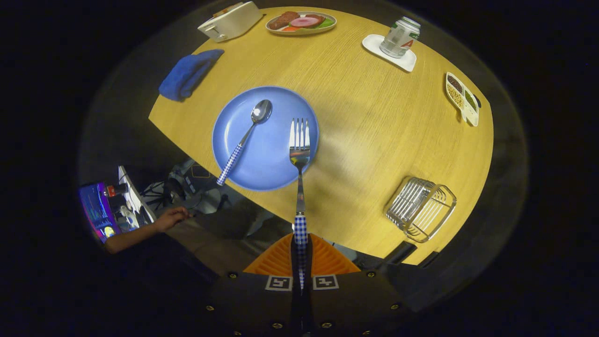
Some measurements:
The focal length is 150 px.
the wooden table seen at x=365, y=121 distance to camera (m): 0.241
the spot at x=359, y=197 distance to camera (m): 0.260
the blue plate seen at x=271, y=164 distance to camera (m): 0.269
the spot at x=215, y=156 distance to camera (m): 0.256
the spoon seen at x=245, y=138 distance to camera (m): 0.264
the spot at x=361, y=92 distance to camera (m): 0.231
